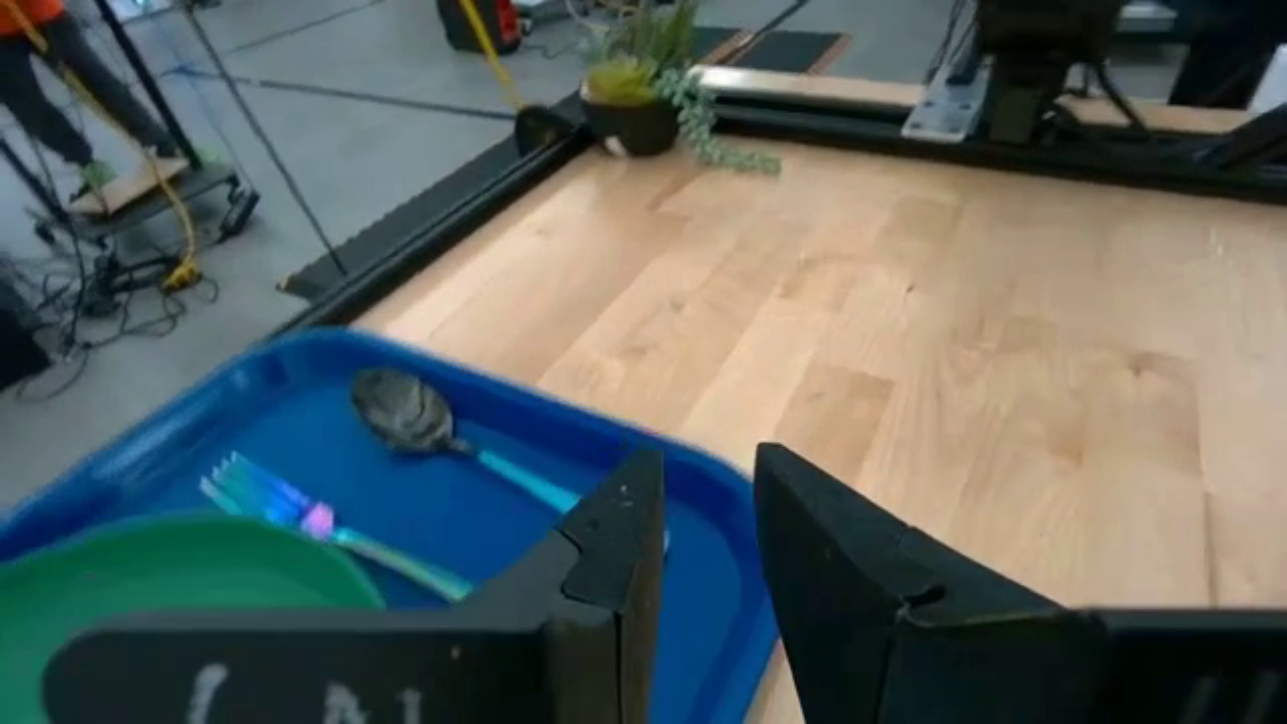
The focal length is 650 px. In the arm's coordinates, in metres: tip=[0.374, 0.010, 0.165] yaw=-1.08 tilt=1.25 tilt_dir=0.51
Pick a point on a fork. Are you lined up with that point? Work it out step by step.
Fork: pixel (244, 489)
Where the gripper would land if it went straight down: below the image
Offset right in the image ~ -0.222 m
Offset up in the image ~ 0.140 m
Image right, in the arm's axes = (cos(yaw), sin(yaw)) = (cos(-1.08), sin(-1.08)) = (0.471, -0.882)
Image up, in the arm's axes = (-sin(yaw), cos(yaw)) = (0.882, 0.471)
Move = offset right * image right + offset up * image up = -0.222 * (0.471, -0.882) + 0.140 * (0.882, 0.471) = (0.019, 0.262) m
New position = tip + move = (0.374, 0.010) + (0.019, 0.262) = (0.393, 0.272) m
Distance to move = sqrt(0.019**2 + 0.262**2) = 0.263 m
Lined up (within 0.02 m)? 0.263 >= 0.02, so no
